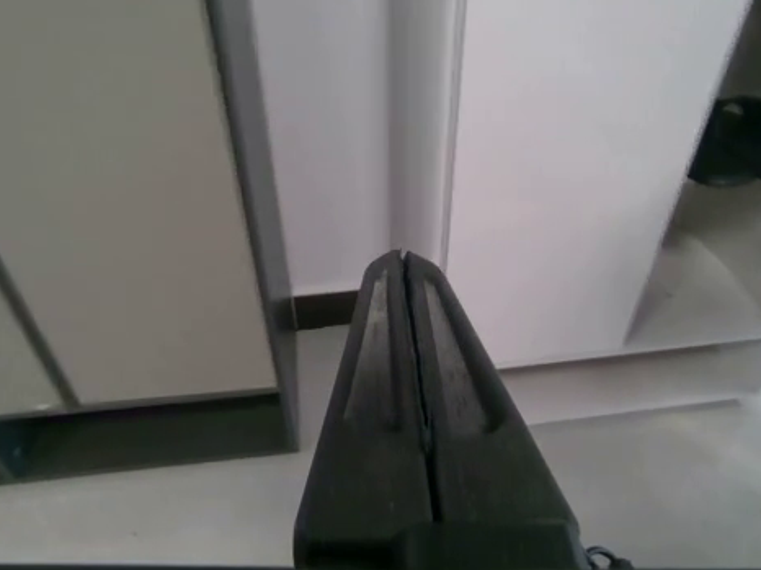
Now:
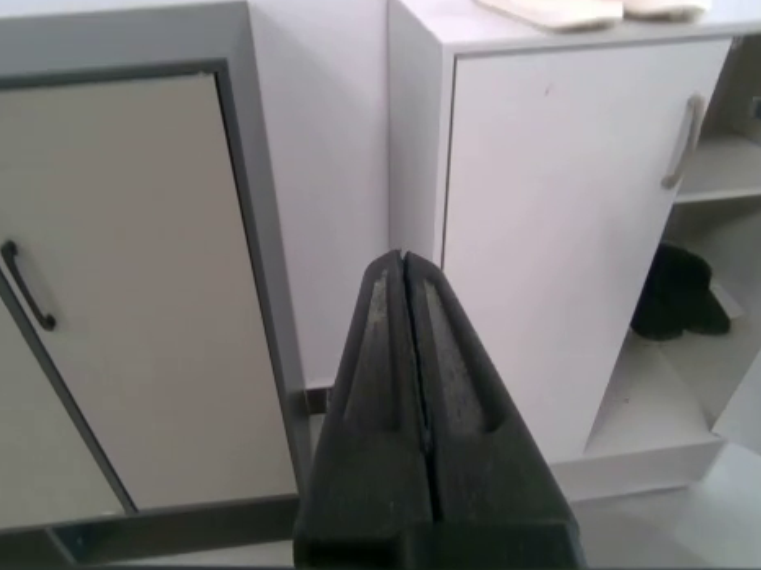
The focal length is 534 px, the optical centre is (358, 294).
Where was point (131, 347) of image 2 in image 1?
[51, 144]
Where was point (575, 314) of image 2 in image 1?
[631, 125]
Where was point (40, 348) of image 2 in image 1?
out of view
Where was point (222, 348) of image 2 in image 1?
[174, 153]
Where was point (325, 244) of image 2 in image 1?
[315, 99]
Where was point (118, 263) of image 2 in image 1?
out of view
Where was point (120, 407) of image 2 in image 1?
[45, 244]
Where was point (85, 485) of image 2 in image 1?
[12, 365]
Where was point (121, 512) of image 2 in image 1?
[60, 405]
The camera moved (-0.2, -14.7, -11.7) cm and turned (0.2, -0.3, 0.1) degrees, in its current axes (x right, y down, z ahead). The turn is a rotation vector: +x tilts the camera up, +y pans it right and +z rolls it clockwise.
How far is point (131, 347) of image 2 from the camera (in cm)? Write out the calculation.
Same point in image 1: (51, 144)
Lens distortion: small
With the camera's turn undone = (51, 144) rotated by (-0.2, 0.3, -0.1) degrees = (55, 147)
Shift in y = 147 - 347 = -200 px
Pixels from centre = 147 - 294 = -147 px
Depth = (focal length * move down - pixels from centre * move ahead) / shift = (534 * (-14.7) - (-147) * (-11.7)) / (-200) = (-7849.8 - 1719.9) / (-200) = -9569.7 / (-200) = 47.8 cm
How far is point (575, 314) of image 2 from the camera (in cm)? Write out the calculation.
Same point in image 1: (631, 125)
Lens distortion: small
With the camera's turn undone = (631, 125) rotated by (-0.2, 0.3, -0.1) degrees = (634, 126)
Shift in y = 126 - 314 = -188 px
Pixels from centre = 126 - 294 = -168 px
Depth = (focal length * move down - pixels from centre * move ahead) / shift = (534 * (-14.7) - (-168) * (-11.7)) / (-188) = (-7849.8 - 1965.6) / (-188) = -9815.4 / (-188) = 52.2 cm
